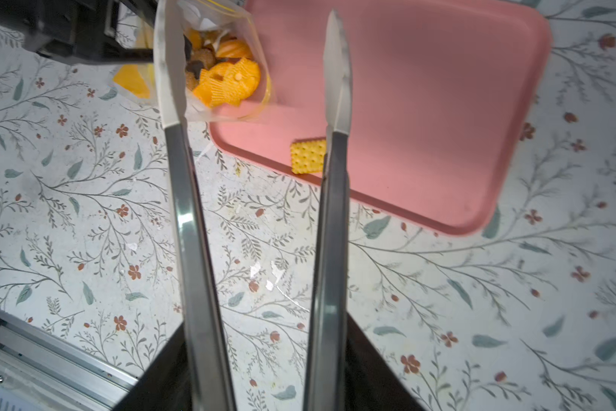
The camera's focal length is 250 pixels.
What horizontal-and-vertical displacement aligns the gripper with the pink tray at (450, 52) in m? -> right: 0.182, up: 0.081
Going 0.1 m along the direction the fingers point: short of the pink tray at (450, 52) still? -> yep
